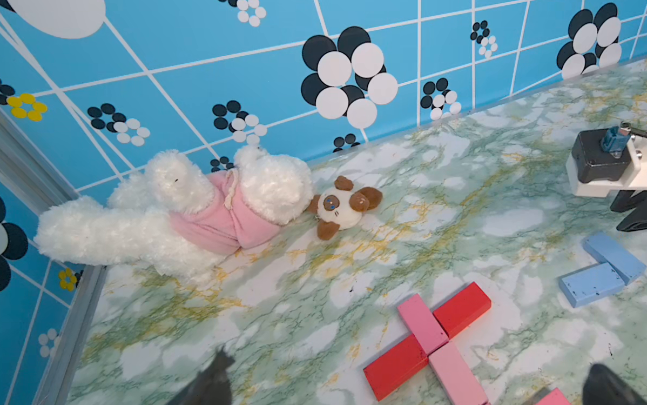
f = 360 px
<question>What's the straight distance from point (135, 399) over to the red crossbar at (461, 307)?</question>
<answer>Straight line: 360 millimeters.</answer>
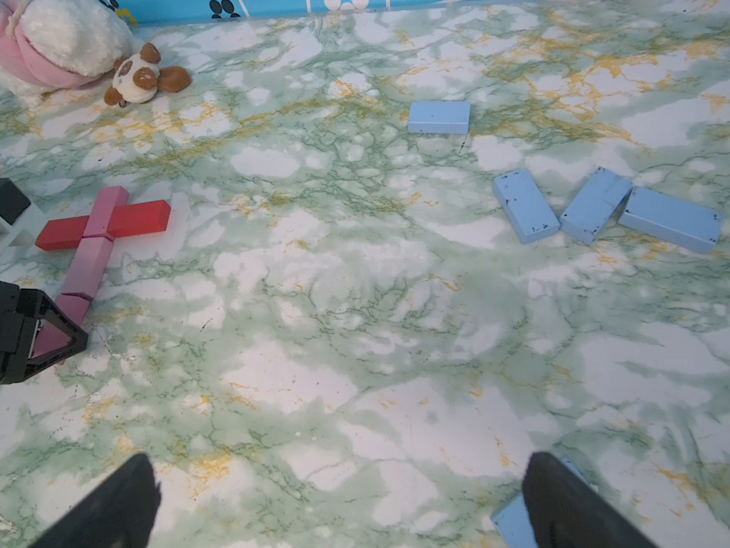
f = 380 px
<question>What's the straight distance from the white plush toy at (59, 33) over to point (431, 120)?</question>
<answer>Straight line: 449 millimeters.</answer>
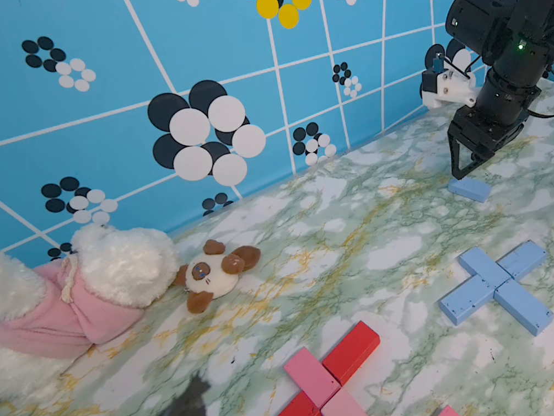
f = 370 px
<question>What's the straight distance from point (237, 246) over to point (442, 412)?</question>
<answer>Straight line: 361 millimeters.</answer>
